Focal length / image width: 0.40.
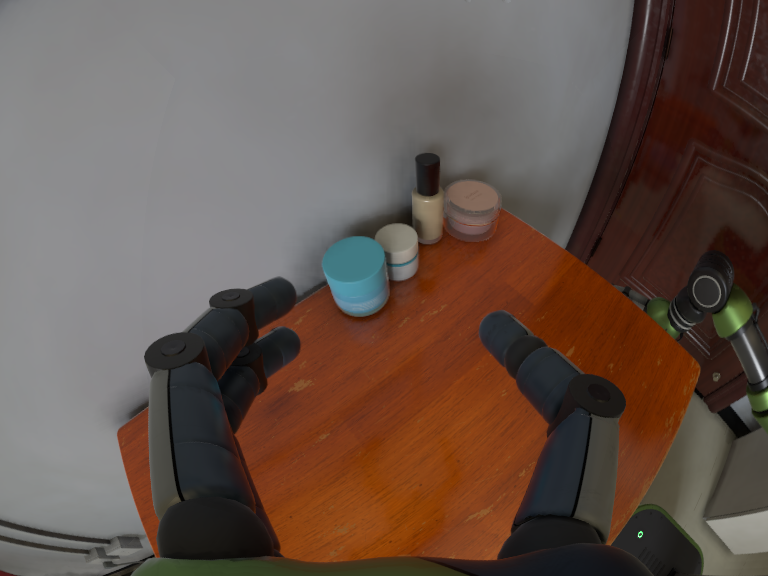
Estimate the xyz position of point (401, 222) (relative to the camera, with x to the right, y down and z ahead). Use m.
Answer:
(0.022, -0.083, 0.386)

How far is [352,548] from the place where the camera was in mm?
181

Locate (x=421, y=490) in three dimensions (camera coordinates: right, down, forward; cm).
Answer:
(3.0, 16.0, 20.7)

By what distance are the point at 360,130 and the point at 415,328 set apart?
0.648ft

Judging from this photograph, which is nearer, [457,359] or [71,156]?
[71,156]

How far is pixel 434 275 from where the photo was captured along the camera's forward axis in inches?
13.27

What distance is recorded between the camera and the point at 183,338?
0.231 ft

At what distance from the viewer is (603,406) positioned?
66mm

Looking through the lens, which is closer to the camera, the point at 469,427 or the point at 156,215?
the point at 156,215

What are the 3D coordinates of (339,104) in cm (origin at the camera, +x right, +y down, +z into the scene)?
(-3.8, -15.8, 23.2)

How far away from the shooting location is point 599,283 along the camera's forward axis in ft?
1.004

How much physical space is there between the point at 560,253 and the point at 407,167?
0.214 m

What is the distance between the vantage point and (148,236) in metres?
0.193

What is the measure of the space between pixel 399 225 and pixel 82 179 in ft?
0.972

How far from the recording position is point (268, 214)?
260mm

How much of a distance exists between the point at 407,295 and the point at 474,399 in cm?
12.8

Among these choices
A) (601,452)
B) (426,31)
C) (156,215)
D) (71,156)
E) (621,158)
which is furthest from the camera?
(621,158)

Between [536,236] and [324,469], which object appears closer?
[324,469]

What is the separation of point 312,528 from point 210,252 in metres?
0.250

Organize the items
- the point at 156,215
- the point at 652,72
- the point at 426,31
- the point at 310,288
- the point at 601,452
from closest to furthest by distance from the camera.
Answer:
the point at 601,452 → the point at 156,215 → the point at 426,31 → the point at 310,288 → the point at 652,72

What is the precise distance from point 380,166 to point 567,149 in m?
0.553

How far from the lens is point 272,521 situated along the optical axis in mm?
195

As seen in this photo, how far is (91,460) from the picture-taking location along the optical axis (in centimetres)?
24.8
